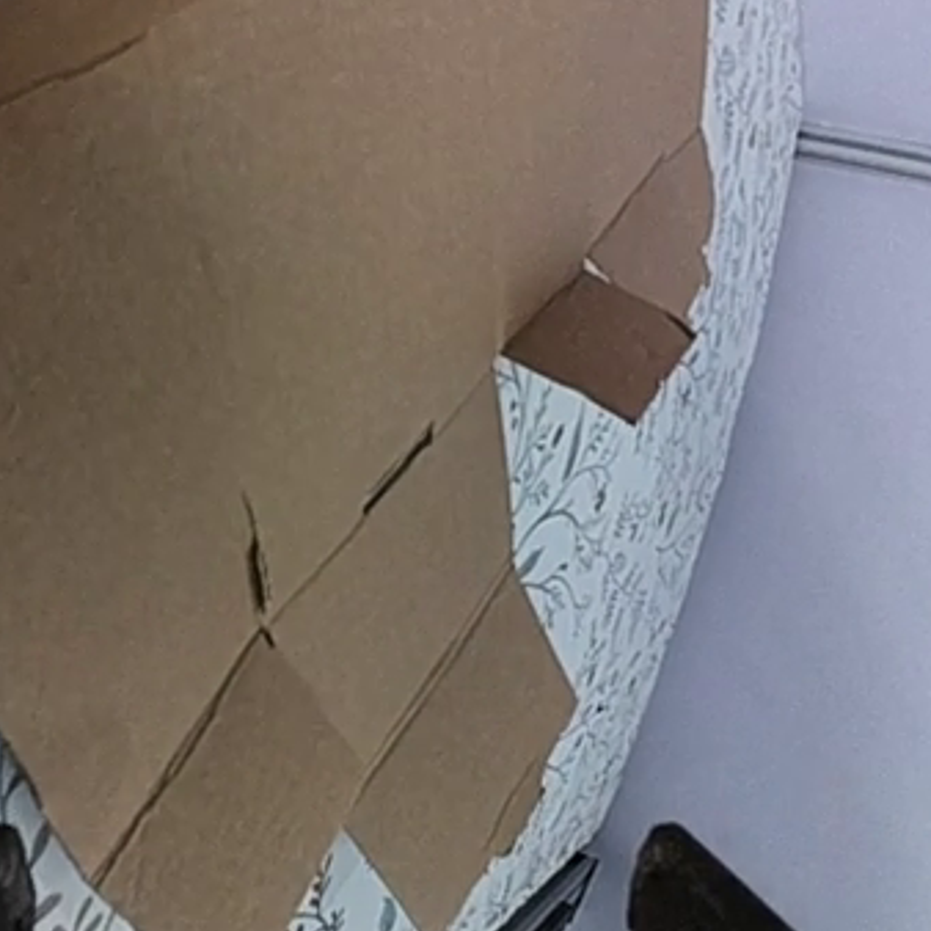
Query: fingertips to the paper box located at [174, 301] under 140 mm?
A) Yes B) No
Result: A
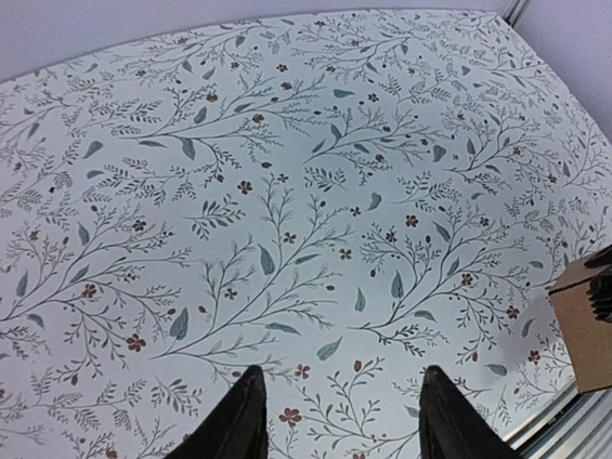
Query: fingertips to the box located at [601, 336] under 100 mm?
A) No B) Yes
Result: A
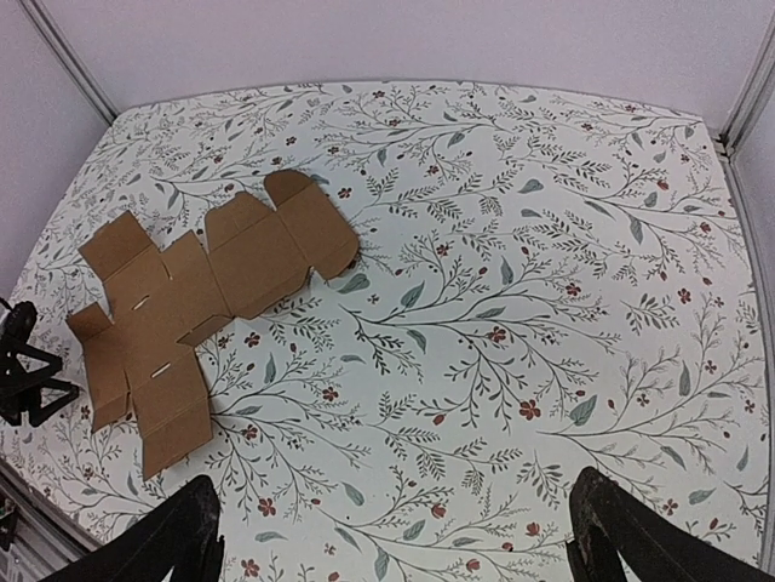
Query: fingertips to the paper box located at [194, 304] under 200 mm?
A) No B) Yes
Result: A
